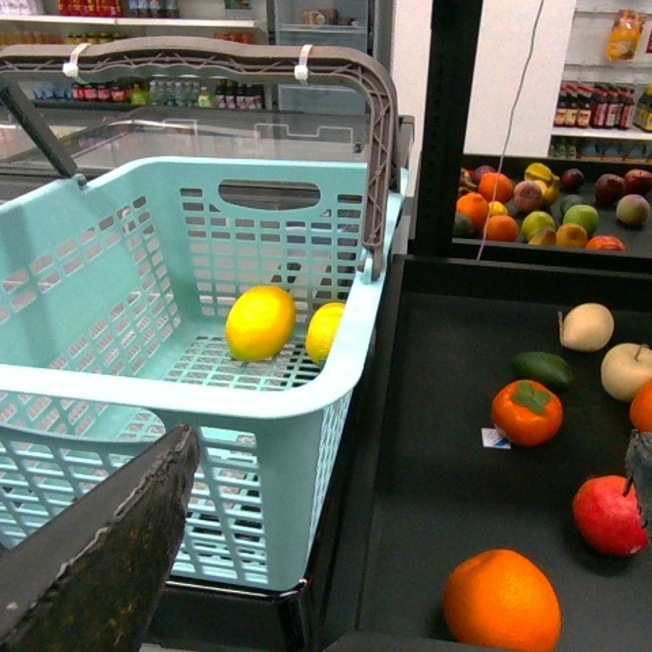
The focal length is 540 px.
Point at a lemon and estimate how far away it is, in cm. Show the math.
Position in the image: (260, 326)
Endpoints: (260, 285), (260, 359)
Apparent size = 359 - 285 = 74 px
Physical size ~ 7.5 cm
Distance = focal length * physical size / apparent size = 540 * 7.5 / 74 = 54.7 cm
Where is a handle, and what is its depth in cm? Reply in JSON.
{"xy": [166, 55], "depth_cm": 32.1}
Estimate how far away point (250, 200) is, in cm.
57.0
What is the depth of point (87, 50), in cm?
32.5
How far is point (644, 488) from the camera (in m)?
0.096
